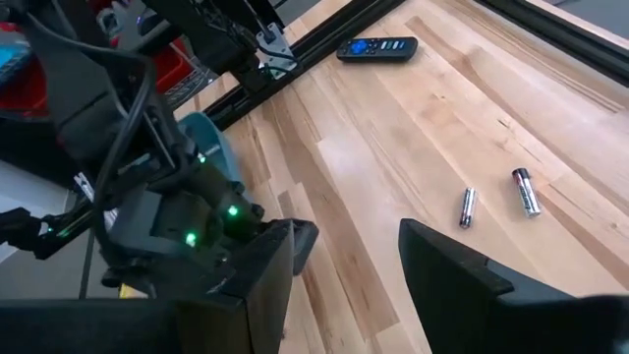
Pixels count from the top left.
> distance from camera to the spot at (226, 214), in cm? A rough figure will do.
31 centimetres from the camera.
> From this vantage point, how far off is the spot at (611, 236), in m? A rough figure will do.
0.28 metres from the camera.
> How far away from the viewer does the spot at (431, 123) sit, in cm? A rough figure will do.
42 centimetres from the camera.
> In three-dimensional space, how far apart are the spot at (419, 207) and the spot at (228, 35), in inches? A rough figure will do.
15 inches or so.
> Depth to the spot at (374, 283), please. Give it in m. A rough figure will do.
About 0.35 metres.
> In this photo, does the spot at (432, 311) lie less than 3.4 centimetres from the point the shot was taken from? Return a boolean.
False
